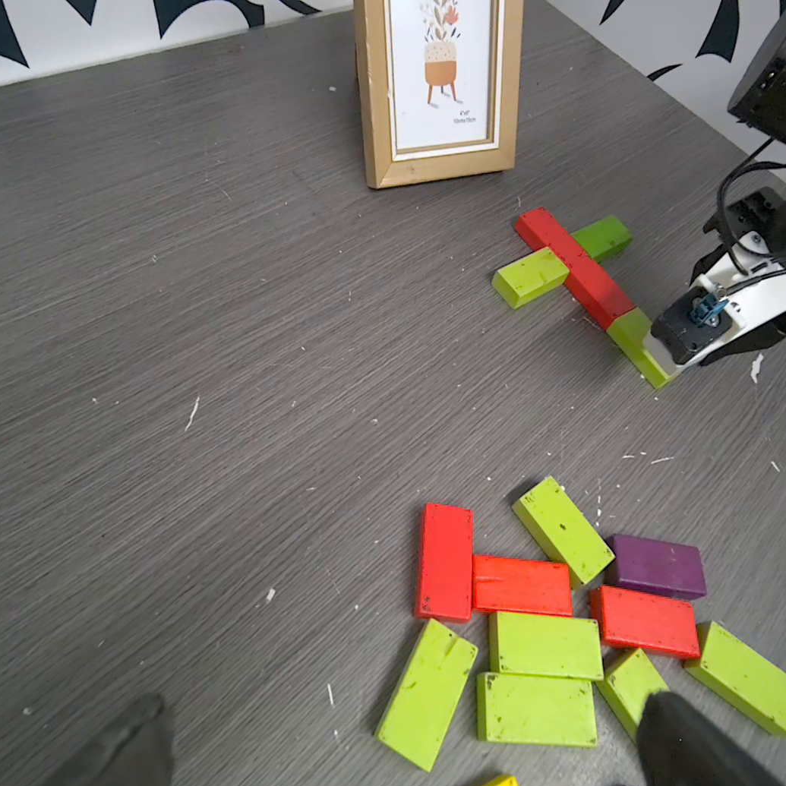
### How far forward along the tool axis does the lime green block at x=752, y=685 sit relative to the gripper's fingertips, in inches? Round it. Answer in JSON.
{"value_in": 5}

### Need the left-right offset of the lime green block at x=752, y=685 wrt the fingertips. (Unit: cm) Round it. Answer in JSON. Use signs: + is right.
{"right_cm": 20}

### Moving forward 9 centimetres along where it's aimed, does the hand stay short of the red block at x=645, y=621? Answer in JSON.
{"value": true}

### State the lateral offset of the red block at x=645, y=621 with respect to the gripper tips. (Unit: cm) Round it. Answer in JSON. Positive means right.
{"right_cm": 14}

